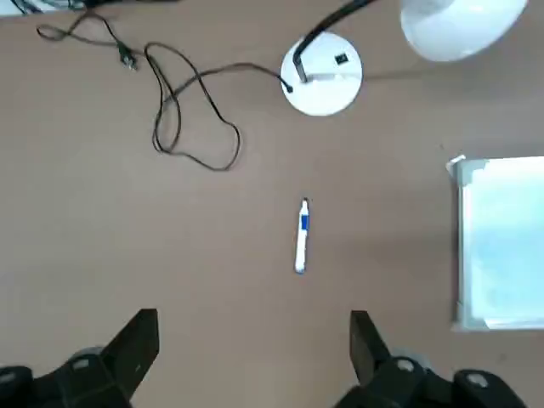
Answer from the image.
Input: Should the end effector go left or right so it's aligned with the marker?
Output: right
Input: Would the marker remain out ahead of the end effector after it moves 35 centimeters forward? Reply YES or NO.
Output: YES
